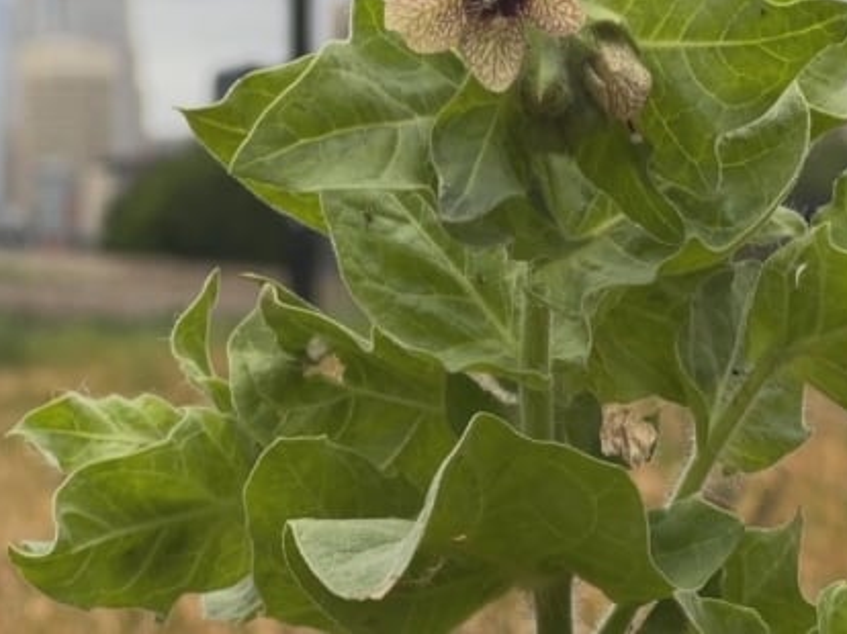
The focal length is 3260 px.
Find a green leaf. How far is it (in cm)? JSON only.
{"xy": [500, 522], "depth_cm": 49.8}
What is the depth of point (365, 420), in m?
0.506
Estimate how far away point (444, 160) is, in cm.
49.3
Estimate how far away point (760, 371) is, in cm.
50.6
